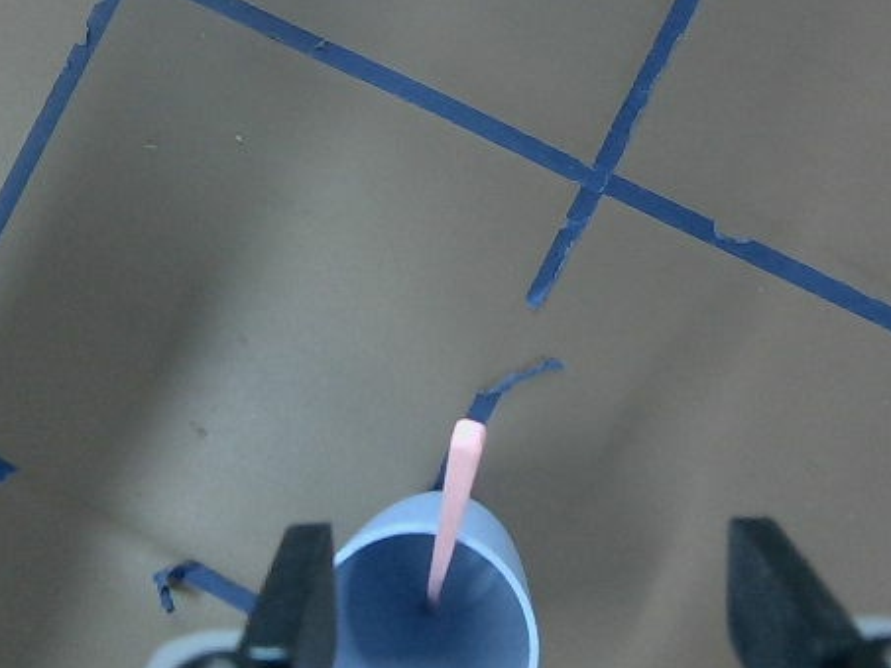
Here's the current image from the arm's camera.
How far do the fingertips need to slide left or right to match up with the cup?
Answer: 11mm to the left
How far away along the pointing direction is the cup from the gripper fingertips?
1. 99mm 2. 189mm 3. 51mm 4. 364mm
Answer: 2.
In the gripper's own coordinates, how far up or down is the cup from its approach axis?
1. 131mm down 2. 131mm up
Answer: 1.
